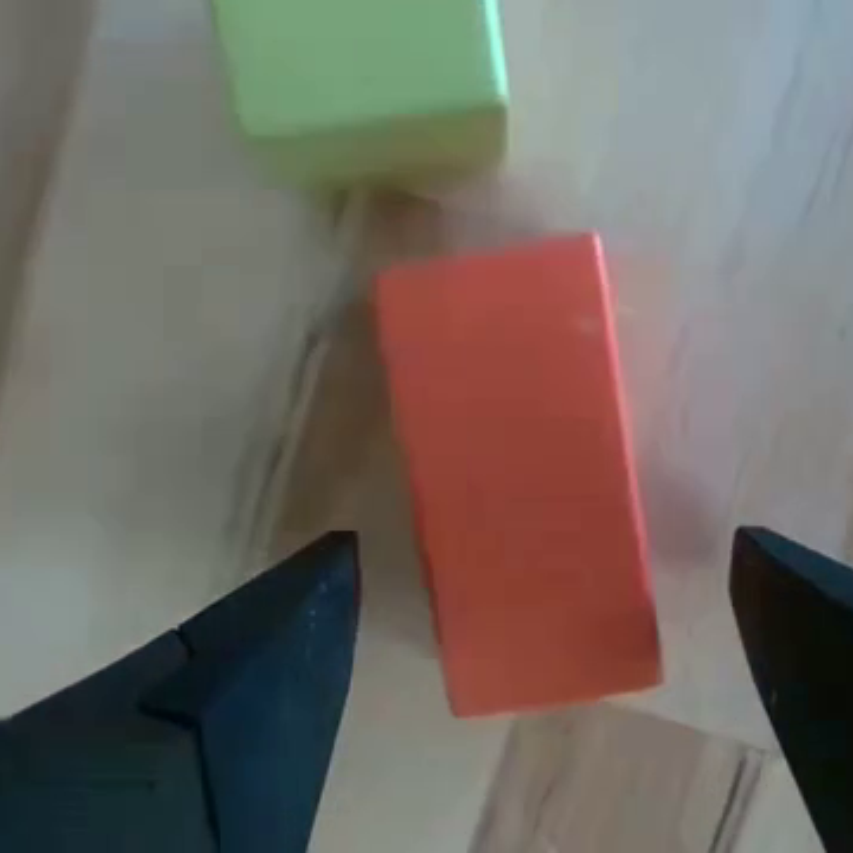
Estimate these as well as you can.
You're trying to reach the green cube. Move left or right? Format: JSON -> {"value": "left"}
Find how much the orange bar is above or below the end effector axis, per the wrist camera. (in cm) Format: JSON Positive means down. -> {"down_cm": -1.6}
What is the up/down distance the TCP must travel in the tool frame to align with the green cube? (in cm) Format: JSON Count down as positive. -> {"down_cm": -6.1}
